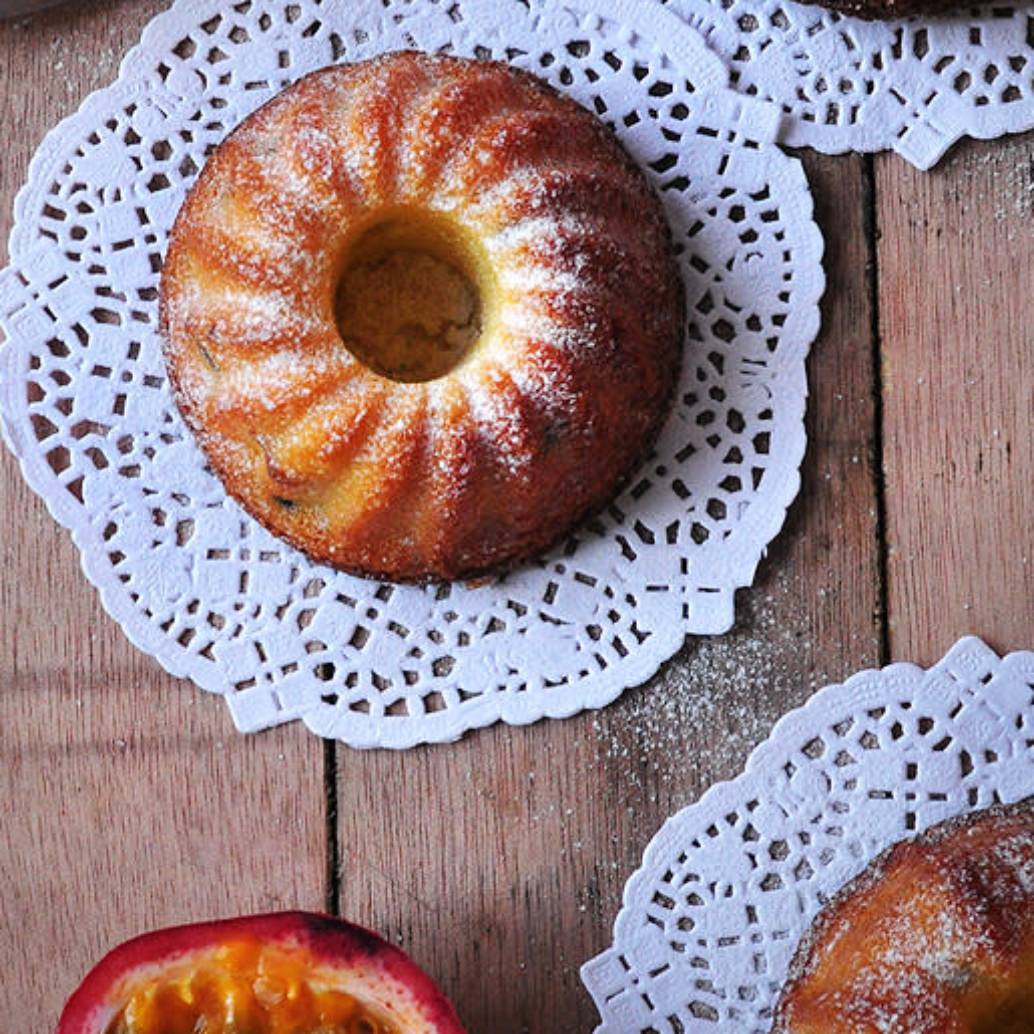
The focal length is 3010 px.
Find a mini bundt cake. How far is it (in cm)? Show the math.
Location: (420, 316)
Endpoints: (362, 65), (482, 571)
Size in the image = sqrt((482 - 362)**2 + (571 - 65)**2) = 520 px
Real size ~ 7.3 cm
Distance from the camera = focal length * real size / size in the image = 3010 * 7.3 / 520 = 42.3 cm
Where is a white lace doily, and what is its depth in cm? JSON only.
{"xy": [249, 573], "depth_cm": 43.6}
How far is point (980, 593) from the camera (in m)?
0.43
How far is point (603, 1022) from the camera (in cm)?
43.0
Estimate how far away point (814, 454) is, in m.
0.44
